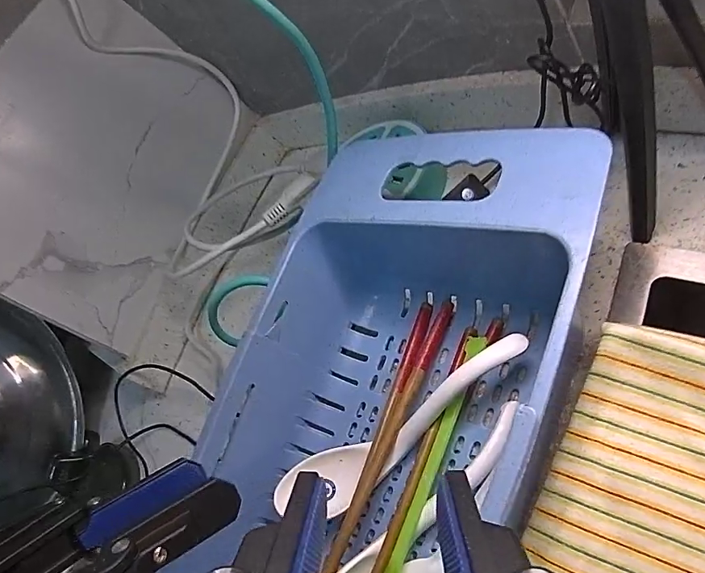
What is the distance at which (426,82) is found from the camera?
38.1cm

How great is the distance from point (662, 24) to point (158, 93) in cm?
43.4

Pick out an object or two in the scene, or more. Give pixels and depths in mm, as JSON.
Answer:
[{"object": "green plastic utensil", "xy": [419, 508], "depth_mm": 235}, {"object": "blue slotted basket", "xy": [298, 362], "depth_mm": 309}, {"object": "tripod", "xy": [628, 15], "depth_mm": 170}]

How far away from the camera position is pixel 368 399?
307 millimetres

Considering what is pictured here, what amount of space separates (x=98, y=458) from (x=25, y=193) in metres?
0.293

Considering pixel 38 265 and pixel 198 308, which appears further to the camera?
pixel 198 308

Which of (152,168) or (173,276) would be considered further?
(152,168)

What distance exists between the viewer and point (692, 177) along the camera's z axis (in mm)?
258

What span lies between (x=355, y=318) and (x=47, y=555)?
240 mm

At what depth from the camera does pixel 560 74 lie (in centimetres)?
24.1

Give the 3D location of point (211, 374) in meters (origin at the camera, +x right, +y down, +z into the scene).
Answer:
(-0.129, 0.077, 0.438)

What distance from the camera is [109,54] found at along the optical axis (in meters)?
0.402

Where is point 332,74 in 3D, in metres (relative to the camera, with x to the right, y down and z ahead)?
(-0.019, -0.192, 0.421)

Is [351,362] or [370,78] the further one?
[370,78]

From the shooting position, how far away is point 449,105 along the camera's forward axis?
14.68 inches

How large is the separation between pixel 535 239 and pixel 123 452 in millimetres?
442

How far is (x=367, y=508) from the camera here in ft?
0.886

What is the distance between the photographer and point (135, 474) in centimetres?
43.7
